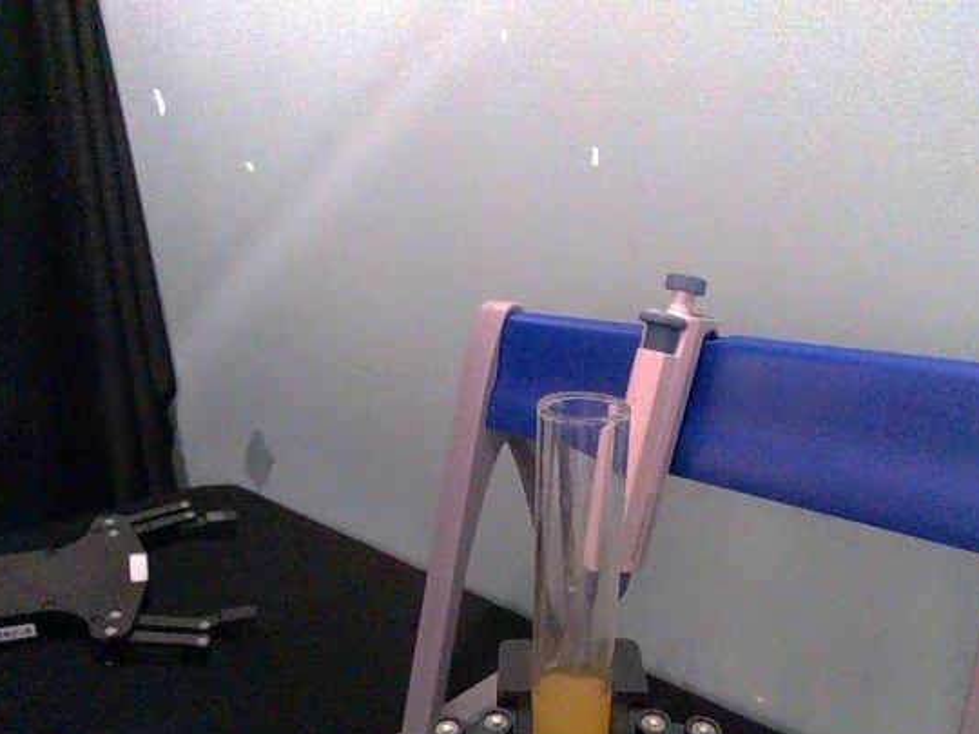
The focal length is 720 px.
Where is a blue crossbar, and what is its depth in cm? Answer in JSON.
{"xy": [896, 443], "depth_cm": 27.0}
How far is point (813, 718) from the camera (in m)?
0.45
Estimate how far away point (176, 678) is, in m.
0.50
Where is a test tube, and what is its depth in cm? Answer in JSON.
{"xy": [579, 720], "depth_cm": 13.7}
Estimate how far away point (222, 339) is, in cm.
84.0
